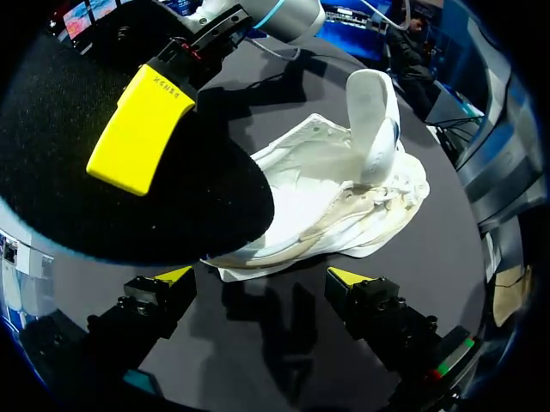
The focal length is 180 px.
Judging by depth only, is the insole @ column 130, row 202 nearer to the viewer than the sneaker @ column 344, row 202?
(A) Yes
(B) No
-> (A)
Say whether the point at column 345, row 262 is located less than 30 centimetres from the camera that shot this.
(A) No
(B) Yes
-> (B)
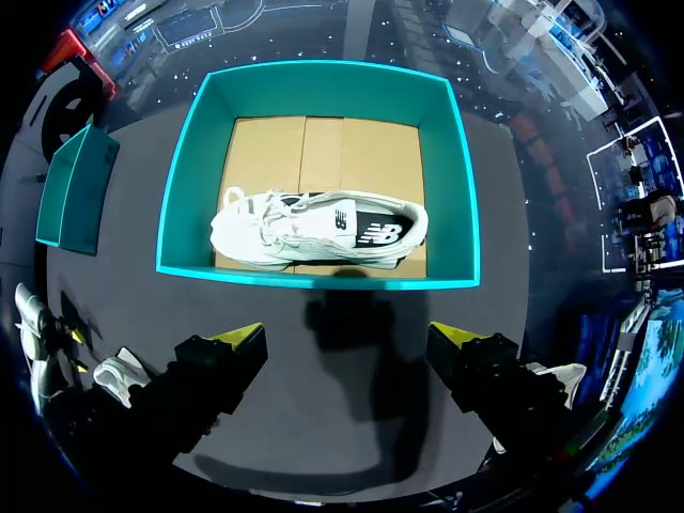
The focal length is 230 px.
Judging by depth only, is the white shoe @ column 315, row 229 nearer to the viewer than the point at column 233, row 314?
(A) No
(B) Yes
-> (B)
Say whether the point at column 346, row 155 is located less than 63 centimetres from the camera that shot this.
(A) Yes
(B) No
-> (A)
